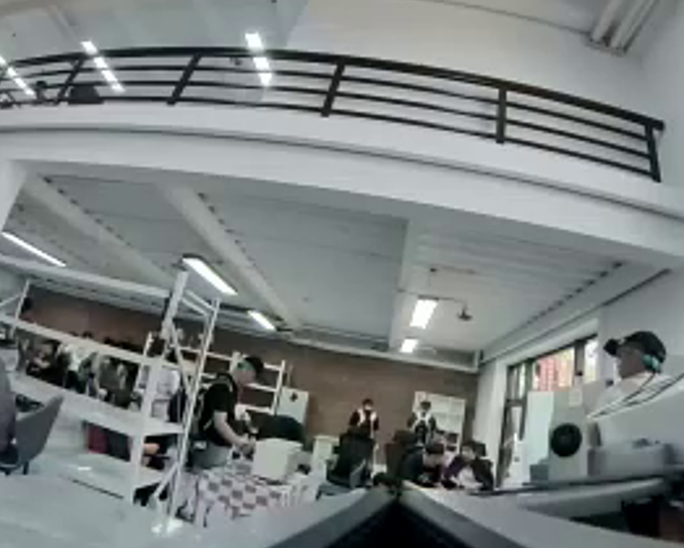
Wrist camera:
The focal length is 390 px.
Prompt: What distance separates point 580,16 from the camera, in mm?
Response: 3361

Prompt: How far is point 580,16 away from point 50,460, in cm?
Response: 614

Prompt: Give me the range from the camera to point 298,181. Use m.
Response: 2.55

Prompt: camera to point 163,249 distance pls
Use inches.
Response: 209

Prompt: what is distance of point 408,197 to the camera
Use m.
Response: 2.45

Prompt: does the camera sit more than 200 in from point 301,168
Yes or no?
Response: No.

